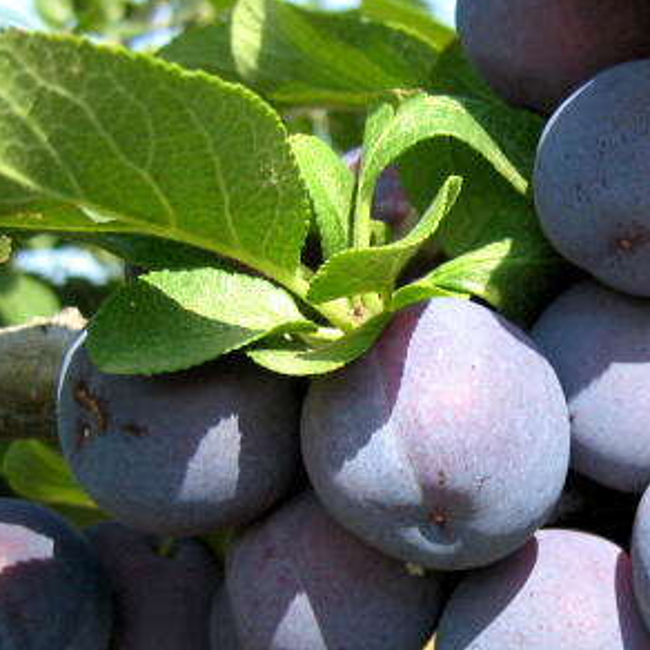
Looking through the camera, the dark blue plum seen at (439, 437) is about 338 millimetres away.
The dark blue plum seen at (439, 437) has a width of 45 millimetres.
